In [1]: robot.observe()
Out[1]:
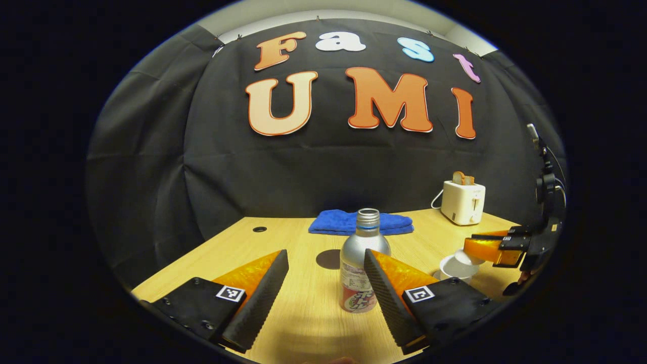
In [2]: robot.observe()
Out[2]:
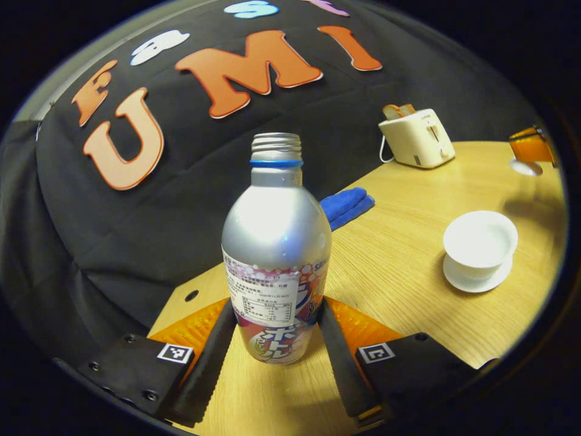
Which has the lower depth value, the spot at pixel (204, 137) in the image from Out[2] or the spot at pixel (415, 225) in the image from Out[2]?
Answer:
the spot at pixel (415, 225) in the image from Out[2]
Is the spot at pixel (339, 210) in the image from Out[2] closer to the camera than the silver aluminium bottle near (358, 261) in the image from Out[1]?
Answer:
nope
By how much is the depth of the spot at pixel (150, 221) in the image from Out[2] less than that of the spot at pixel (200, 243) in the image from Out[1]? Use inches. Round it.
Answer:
4 inches
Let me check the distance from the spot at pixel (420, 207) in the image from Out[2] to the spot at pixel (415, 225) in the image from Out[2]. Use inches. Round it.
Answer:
roughly 2 inches
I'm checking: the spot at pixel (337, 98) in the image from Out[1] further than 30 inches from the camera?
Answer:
nope
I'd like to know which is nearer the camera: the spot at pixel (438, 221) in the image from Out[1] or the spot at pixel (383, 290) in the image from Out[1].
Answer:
the spot at pixel (383, 290) in the image from Out[1]
